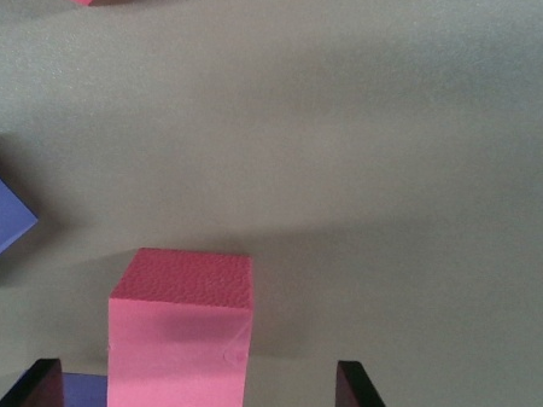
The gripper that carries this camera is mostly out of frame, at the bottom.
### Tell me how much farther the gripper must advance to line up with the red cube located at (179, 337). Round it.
Around 3 cm forward.

